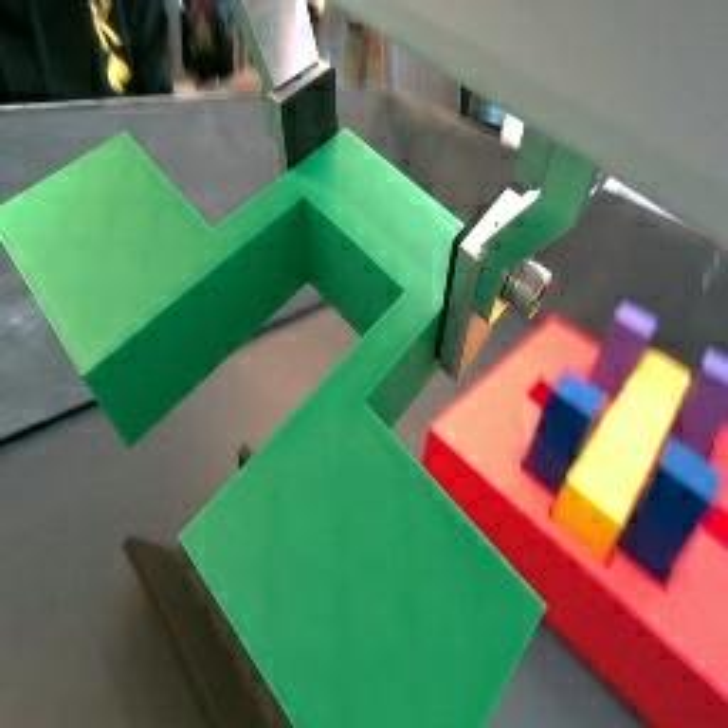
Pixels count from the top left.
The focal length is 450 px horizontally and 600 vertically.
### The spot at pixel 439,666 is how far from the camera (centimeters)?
approx. 7.9 cm

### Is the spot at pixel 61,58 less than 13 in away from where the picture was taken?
no

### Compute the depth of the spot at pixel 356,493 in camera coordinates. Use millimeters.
approx. 92 mm

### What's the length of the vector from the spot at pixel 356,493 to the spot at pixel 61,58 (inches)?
approx. 27.5 in

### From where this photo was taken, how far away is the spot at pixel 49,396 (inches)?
approx. 14.2 in

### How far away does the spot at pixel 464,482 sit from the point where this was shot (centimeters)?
approx. 33.3 cm

